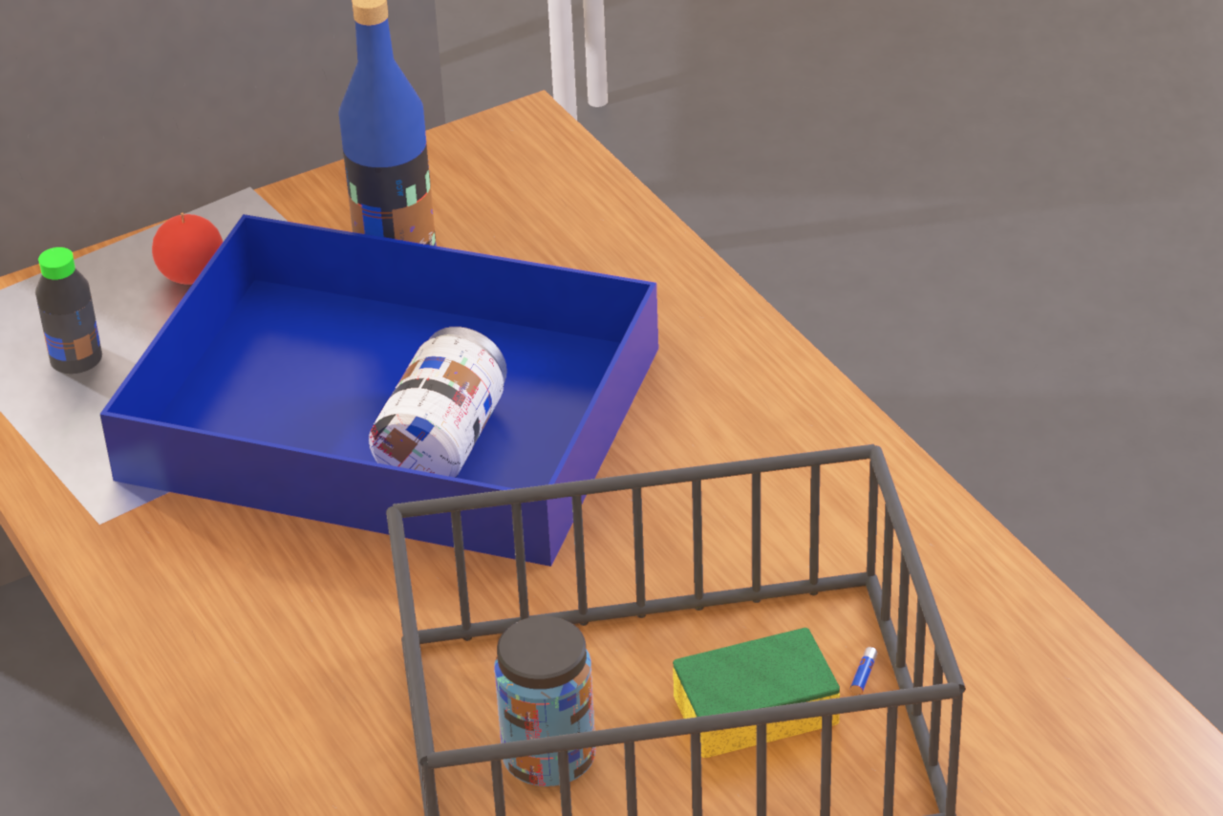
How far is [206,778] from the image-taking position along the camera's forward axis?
2.113 metres

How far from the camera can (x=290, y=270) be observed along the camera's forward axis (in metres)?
2.576

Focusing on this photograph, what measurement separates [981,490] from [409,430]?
3.705 ft

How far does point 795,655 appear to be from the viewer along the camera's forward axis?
2135mm

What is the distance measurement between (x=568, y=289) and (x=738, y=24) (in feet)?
5.489

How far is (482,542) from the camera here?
229.0cm

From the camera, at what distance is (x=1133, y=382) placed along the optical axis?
11.171 feet

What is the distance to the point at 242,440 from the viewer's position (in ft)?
7.558

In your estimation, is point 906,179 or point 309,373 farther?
point 906,179

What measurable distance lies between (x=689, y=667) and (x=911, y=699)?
23.6 centimetres

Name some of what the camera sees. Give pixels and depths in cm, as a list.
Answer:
- jar (440,403): 232.2 cm
- battery (864,671): 216.2 cm

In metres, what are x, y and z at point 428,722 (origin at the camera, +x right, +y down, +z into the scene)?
(-0.129, 0.221, 1.946)

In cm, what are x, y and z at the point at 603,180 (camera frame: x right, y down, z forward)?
(-0.8, -22.3, 270.9)

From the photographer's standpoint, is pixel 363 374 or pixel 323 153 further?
pixel 323 153

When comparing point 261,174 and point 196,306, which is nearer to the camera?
point 196,306

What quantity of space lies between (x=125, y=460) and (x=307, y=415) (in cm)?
17.0

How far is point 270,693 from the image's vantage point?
218.1 centimetres

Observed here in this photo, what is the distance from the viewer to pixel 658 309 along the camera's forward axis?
254.6 centimetres
